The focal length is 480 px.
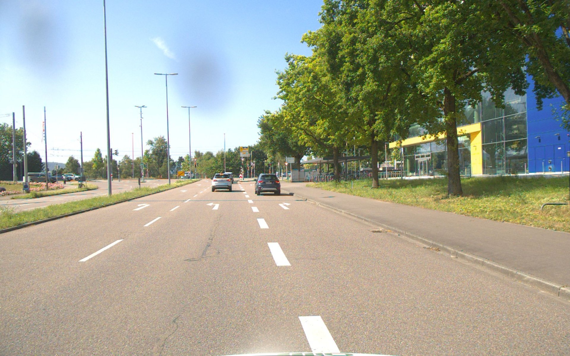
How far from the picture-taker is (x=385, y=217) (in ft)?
50.5

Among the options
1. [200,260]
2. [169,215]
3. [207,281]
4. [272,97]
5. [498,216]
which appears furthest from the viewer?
[272,97]

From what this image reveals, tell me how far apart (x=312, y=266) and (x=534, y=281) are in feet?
11.0

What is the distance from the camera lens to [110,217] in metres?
17.2

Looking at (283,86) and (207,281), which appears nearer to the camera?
(207,281)

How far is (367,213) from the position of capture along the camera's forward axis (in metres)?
17.0

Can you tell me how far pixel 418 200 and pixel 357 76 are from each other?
19.5 feet

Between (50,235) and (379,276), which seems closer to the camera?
(379,276)

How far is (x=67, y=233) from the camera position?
12783 millimetres

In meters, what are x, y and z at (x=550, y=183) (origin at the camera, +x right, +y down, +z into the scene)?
(11.20, 0.33, 20.57)

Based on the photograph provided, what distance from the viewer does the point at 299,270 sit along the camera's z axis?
7.76 meters

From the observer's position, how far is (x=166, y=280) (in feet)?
23.2

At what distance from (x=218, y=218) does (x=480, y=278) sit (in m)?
11.1

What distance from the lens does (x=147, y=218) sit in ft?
55.6

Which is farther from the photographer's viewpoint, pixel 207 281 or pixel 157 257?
pixel 157 257

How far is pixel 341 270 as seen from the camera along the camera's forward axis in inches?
306

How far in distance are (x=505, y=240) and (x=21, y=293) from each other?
876 cm

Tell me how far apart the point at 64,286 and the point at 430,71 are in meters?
16.9

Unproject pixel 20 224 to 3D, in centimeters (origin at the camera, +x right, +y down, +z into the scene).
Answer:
(-802, 139, 1429)

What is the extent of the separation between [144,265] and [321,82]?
2317cm

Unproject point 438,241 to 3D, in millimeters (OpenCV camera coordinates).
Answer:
(3183, 1349, 10223)

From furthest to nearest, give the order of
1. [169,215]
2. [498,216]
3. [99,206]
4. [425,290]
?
1. [99,206]
2. [169,215]
3. [498,216]
4. [425,290]

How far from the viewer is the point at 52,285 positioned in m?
6.73
